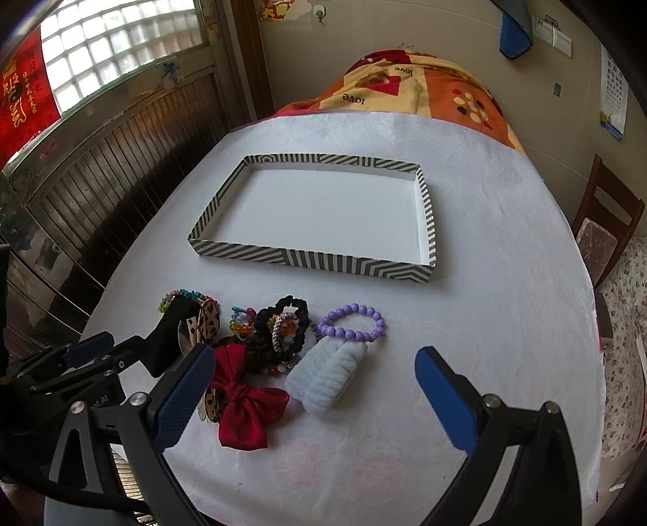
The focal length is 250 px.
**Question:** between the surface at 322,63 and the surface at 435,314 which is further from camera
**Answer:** The surface at 322,63.

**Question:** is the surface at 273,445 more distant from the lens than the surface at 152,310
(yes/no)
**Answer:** No.

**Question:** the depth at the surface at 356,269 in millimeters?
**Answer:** 291 mm.

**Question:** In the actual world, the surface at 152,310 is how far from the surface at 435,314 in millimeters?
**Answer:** 376 mm.

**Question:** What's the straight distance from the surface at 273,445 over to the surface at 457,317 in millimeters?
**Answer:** 247 mm.

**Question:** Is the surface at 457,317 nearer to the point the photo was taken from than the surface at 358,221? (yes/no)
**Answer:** Yes.

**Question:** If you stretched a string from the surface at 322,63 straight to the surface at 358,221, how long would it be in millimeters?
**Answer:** 682 mm.

